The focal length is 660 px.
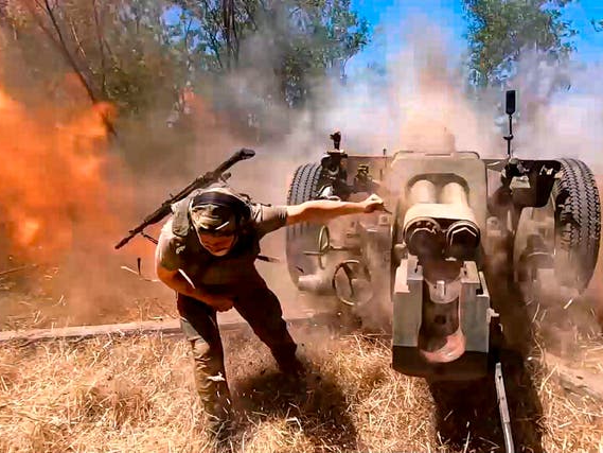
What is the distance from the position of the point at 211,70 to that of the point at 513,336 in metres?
10.9

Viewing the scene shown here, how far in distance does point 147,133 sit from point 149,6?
2.32 m

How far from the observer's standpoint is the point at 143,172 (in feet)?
37.7

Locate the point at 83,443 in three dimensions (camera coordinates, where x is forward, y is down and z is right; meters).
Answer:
(3.93, 1.30, -1.30)

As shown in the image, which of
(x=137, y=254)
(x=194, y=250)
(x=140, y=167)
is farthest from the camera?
(x=140, y=167)

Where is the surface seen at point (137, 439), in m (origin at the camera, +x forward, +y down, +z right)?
(3.92, 1.27, -0.98)

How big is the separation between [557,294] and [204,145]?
385 inches

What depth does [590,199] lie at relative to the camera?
5.03 metres

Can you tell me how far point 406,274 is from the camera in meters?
3.10

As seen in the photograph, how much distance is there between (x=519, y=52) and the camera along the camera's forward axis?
683 inches

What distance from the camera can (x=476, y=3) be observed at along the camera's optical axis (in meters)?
17.0

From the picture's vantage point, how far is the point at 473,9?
1702 cm

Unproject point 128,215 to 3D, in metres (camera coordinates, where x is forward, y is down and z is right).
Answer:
(9.80, -0.16, -2.57)

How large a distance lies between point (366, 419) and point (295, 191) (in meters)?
2.36

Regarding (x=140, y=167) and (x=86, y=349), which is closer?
(x=86, y=349)

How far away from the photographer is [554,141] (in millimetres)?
18114

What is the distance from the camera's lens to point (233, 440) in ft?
12.5

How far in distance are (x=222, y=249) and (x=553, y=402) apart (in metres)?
2.19

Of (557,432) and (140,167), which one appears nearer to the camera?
(557,432)

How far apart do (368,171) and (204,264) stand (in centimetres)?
214

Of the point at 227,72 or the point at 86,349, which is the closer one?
the point at 86,349

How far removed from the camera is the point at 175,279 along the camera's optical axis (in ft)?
12.2

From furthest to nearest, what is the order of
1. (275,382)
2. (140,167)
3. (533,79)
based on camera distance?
1. (533,79)
2. (140,167)
3. (275,382)
